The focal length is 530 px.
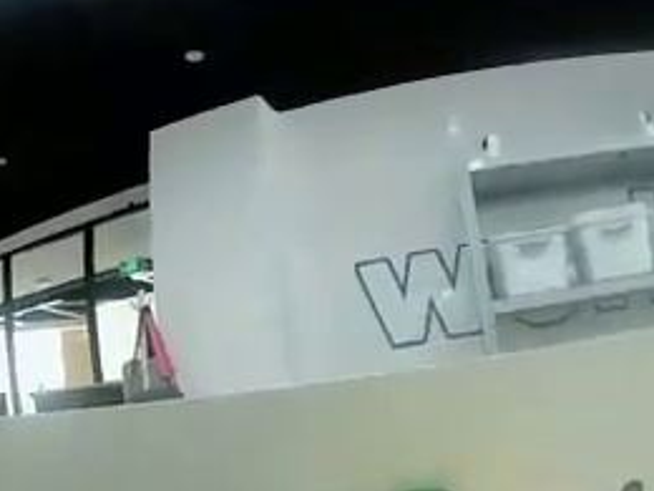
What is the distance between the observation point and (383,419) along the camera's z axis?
12.3 centimetres

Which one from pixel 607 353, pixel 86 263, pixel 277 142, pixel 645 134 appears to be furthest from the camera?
pixel 86 263

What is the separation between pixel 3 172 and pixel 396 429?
154.78 inches

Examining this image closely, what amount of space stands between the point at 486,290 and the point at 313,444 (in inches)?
73.64

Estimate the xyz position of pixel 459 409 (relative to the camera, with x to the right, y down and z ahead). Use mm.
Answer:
(31, 38, 118)

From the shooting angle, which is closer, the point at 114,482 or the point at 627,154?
the point at 114,482

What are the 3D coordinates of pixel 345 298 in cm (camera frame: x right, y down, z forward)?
(9.7, 27.0, 272.6)

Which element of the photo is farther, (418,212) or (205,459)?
(418,212)

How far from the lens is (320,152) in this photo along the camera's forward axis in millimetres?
2929

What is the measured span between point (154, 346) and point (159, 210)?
30.08 inches

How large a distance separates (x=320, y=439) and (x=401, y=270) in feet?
8.443

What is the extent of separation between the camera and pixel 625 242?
1.759 meters

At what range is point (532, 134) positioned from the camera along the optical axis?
8.516ft

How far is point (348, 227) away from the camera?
2796 mm

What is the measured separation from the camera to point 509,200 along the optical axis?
241.2cm

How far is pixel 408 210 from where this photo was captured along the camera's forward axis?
107.12 inches

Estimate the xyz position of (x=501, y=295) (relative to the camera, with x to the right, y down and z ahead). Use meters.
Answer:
(0.650, 0.184, 1.904)

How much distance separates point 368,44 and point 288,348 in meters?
1.594

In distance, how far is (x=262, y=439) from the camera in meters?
0.131

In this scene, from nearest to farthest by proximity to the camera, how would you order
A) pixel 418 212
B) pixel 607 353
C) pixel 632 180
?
1. pixel 607 353
2. pixel 632 180
3. pixel 418 212

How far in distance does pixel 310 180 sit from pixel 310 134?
273 millimetres

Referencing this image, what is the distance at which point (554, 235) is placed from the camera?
1.880 meters

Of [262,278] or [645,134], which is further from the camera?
[262,278]
